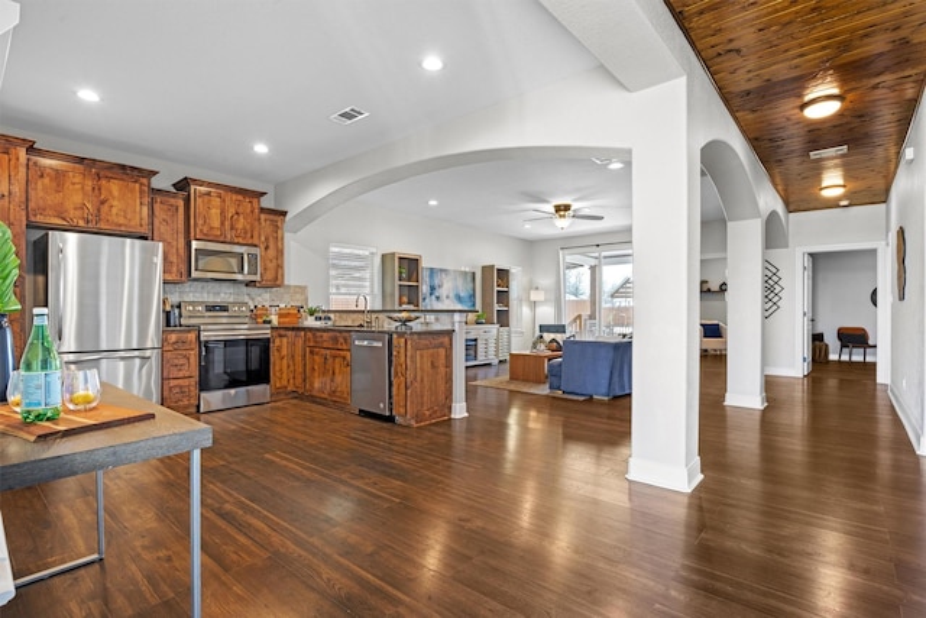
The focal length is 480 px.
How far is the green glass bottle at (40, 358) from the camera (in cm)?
133.1
